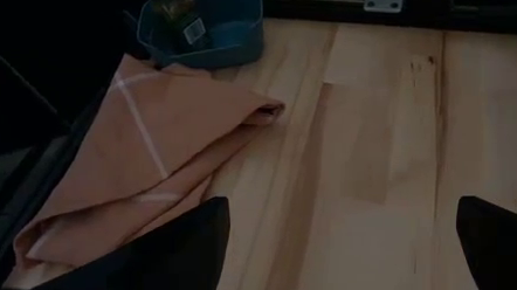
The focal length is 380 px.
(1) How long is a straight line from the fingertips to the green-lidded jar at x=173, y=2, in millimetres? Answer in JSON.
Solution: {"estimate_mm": 421}
